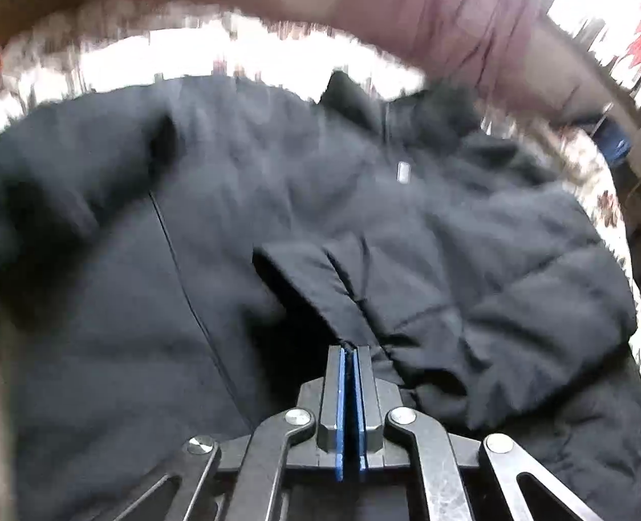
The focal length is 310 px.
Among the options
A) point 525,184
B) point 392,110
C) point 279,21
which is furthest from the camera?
point 279,21

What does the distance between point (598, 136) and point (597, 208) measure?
43.5cm

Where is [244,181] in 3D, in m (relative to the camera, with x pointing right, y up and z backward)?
(-0.049, 0.051, -0.194)

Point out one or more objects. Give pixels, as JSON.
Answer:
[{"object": "dark navy padded jacket", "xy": [300, 206]}]

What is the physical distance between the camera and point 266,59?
419mm

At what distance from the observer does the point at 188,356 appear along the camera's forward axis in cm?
12.9

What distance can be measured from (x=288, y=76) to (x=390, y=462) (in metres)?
0.478

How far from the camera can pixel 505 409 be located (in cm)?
13.4

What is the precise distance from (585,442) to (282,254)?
21.5 centimetres

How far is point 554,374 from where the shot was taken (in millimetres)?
133

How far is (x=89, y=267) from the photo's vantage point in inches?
4.61

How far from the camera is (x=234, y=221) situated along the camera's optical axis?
171 millimetres

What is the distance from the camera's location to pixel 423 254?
19.6 centimetres

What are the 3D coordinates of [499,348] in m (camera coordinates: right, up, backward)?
(0.102, -0.050, -0.155)

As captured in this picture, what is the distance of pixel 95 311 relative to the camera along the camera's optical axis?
0.111m

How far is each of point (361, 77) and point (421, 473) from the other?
70.3 centimetres

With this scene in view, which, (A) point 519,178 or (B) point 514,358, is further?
(A) point 519,178

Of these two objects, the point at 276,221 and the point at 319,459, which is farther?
the point at 276,221
